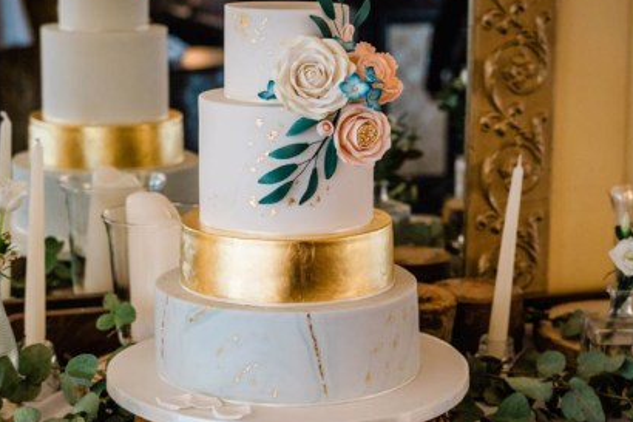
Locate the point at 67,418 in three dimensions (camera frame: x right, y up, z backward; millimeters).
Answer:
(-323, -268, -1927)

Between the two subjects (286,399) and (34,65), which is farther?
(34,65)

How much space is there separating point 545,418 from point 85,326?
0.73 meters

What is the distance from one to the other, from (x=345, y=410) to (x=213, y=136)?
0.37m

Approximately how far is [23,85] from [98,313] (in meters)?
0.53

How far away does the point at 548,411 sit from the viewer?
2.06m

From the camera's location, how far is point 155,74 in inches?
99.1

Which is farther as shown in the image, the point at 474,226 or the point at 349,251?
the point at 474,226

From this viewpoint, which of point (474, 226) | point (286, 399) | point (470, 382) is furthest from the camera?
point (474, 226)

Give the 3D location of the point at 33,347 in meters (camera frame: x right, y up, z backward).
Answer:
(-0.39, -0.19, -2.04)

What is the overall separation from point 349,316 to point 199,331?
0.60ft

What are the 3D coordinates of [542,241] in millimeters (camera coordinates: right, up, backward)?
(390, -53, -2556)

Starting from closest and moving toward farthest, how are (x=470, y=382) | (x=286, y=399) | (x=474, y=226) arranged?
(x=286, y=399)
(x=470, y=382)
(x=474, y=226)

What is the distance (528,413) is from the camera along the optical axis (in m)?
1.99

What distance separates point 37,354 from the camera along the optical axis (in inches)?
79.9

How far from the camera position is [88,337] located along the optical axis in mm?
2304

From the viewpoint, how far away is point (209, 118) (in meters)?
1.82

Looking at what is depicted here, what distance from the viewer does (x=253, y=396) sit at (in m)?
1.79

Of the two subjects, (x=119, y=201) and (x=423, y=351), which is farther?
(x=119, y=201)

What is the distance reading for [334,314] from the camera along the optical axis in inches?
69.7

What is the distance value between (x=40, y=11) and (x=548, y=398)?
1.17 meters

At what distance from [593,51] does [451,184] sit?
33cm

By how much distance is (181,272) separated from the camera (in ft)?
6.30
